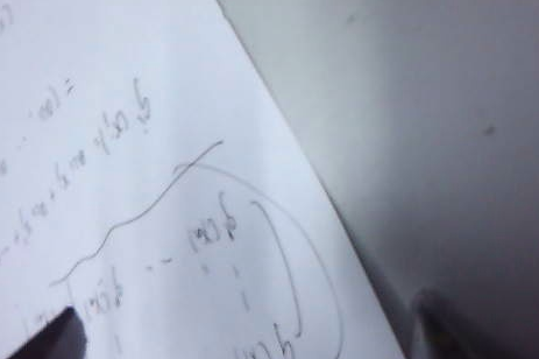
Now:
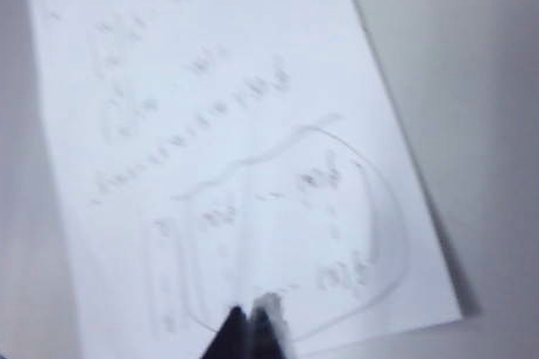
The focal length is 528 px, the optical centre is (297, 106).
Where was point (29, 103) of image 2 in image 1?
out of view
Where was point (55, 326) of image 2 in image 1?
out of view
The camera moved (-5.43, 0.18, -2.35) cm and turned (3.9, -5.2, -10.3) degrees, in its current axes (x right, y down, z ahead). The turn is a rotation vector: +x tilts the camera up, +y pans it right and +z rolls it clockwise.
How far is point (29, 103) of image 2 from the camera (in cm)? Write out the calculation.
In image 1: out of view, so can't triangulate
Estimated depth: about 33.7 cm
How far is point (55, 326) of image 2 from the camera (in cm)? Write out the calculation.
In image 1: out of view, so can't triangulate
Estimated depth: about 28.9 cm
